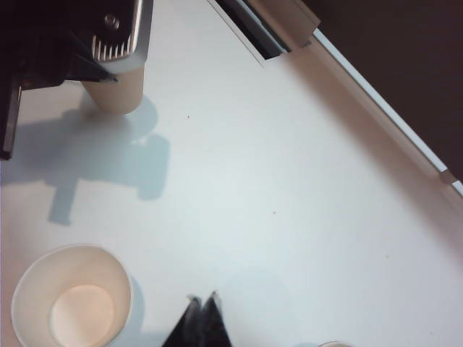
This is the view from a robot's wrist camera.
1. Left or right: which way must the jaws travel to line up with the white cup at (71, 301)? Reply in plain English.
From what I can see, left.
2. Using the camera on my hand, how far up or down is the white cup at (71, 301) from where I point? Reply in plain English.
Around 0.155 m down, I think.
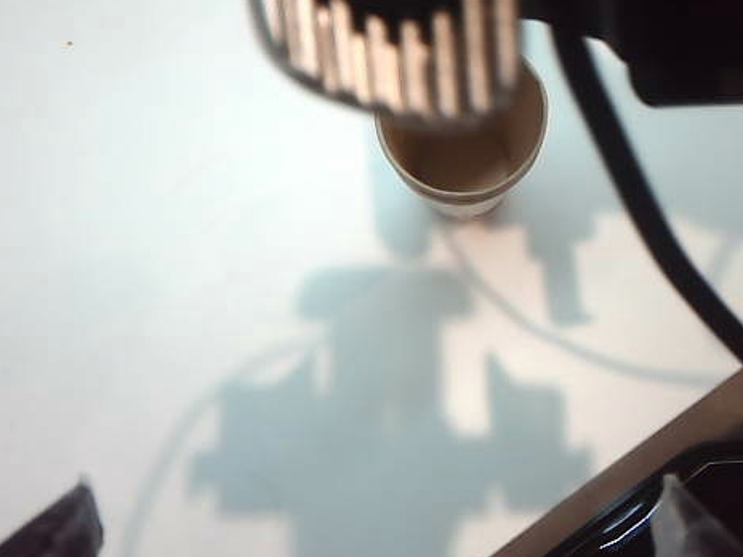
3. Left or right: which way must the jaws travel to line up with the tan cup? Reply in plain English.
From what I can see, right.
